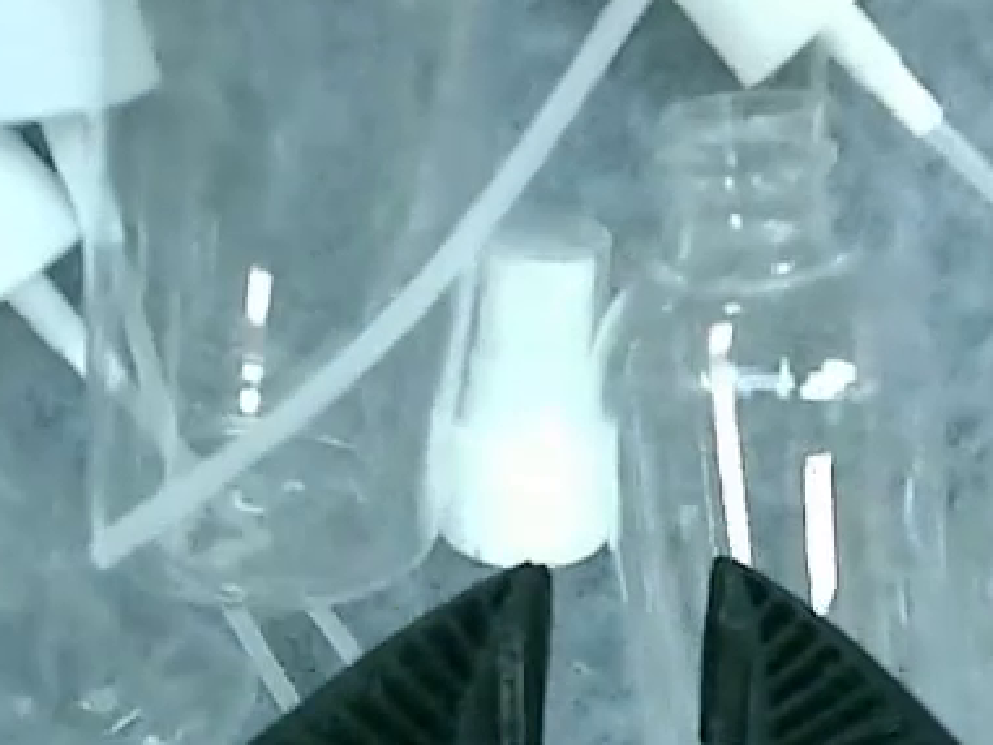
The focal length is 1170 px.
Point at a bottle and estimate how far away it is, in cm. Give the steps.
Position in the image: (772, 394)
Edges: (616, 550), (939, 539)
Span in the image = sqrt((939 - 616)^2 + (550 - 539)^2) = 323 px
Actual span ≈ 4.7 cm
Distance = focal length * actual span / span in the image = 1170 * 4.7 / 323 = 17.0 cm
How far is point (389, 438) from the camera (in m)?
0.168
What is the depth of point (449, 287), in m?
0.158
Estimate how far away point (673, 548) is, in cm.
17.4
